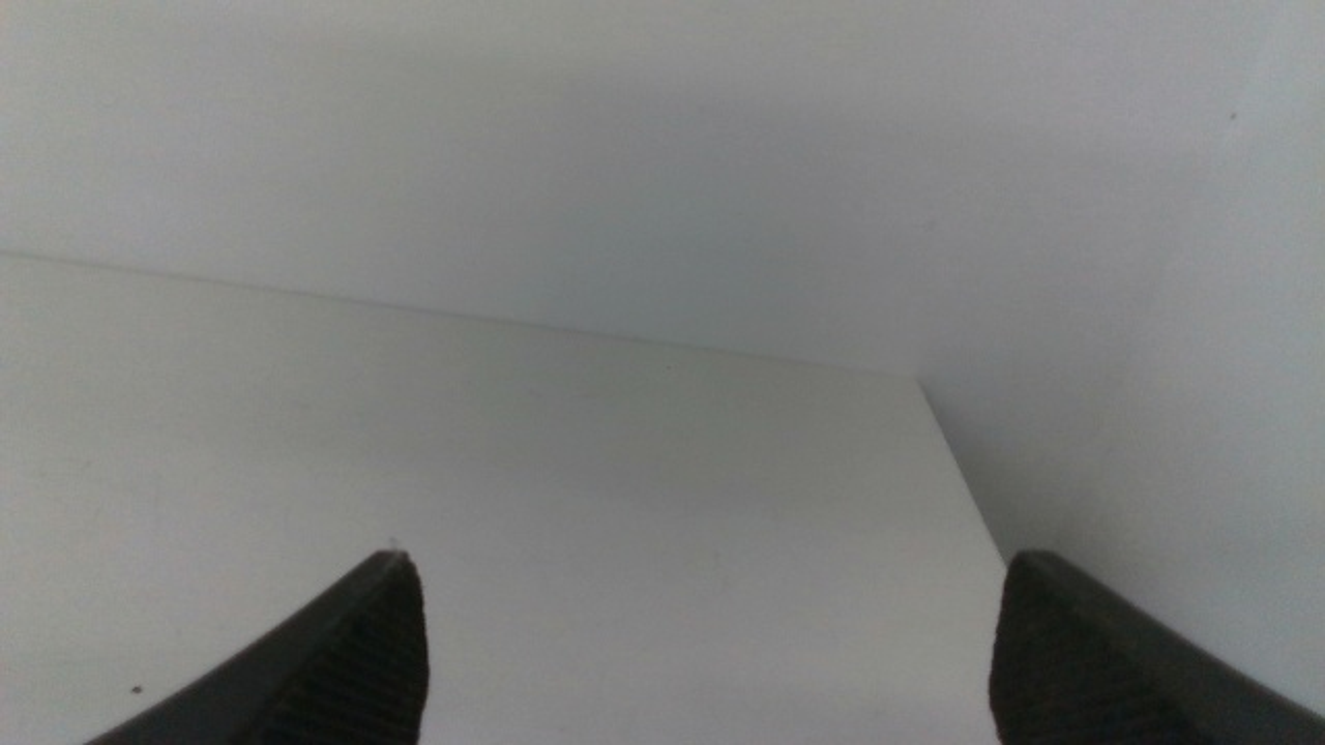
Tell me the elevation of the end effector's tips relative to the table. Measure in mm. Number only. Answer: 215
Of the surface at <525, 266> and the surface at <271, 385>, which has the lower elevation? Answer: surface at <271, 385>
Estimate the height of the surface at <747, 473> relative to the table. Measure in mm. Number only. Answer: 0
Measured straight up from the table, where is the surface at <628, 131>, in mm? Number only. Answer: 148
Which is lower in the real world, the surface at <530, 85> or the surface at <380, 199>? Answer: surface at <380, 199>
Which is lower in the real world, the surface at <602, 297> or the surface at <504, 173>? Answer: surface at <602, 297>
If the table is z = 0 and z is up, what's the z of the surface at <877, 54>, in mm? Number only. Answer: 220
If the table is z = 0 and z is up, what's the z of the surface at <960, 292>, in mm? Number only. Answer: 76
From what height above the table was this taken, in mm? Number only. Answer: 297
